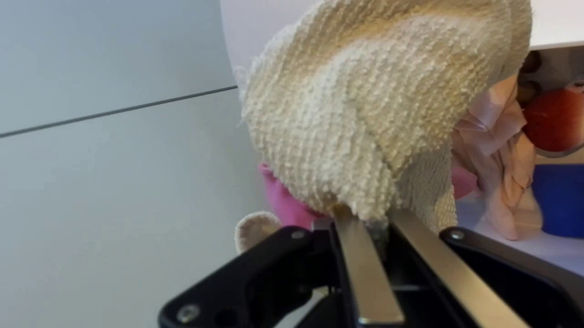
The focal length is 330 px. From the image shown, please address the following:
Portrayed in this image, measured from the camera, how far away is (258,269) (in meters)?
0.10

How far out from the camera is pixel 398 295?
83 millimetres

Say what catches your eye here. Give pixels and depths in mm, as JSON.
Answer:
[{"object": "cloth", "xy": [365, 104], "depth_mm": 127}]

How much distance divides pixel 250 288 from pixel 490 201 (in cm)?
51.3

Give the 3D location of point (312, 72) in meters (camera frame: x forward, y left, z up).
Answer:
(0.135, -0.008, 0.038)

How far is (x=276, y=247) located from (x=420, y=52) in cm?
9.1

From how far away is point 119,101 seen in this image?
0.92 m

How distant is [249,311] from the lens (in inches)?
3.41

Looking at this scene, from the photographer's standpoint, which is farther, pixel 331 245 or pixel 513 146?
pixel 513 146

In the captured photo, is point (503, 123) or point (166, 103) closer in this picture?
point (503, 123)

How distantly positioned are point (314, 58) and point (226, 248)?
0.92 m

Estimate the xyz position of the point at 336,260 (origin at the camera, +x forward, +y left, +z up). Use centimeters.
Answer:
(10.0, -1.3, -2.8)

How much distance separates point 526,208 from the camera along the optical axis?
50.7cm

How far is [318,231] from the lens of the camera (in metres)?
0.13

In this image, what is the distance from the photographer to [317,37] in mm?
132

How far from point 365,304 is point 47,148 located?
0.94m

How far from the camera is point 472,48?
0.13m

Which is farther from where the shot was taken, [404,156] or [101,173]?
[101,173]
